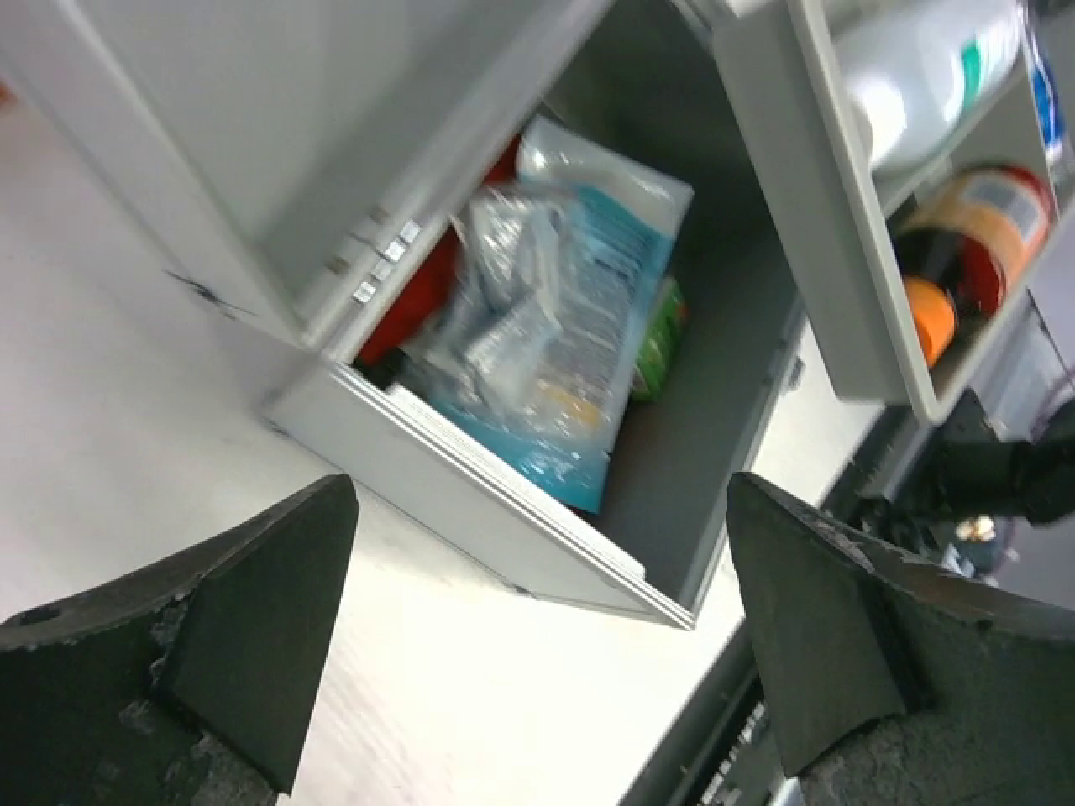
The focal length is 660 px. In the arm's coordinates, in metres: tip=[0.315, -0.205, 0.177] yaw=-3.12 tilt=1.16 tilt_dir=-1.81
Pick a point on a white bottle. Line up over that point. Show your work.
White bottle: pixel (924, 59)
Going straight down, the gripper lands at: (349, 514)
Gap right in the picture ≈ 0.109 m
Gap up in the picture ≈ 0.126 m
Picture right, in the arm's axes = (cos(yaw), sin(yaw)) = (cos(-3.12), sin(-3.12)) = (-1.000, -0.022)
Picture up, in the arm's axes = (-sin(yaw), cos(yaw)) = (0.022, -1.000)
Move = gap right · picture right + gap up · picture up = 0.109 · (-1.000, -0.022) + 0.126 · (0.022, -1.000) = (-0.106, -0.128) m
Goal = tip + move = (0.315, -0.205) + (-0.106, -0.128) = (0.209, -0.333) m
Length of the move = √((-0.106)² + (-0.128)²) = 0.166 m
Lined up before moving (within 0.02 m)? 0.166 ≥ 0.02, so no
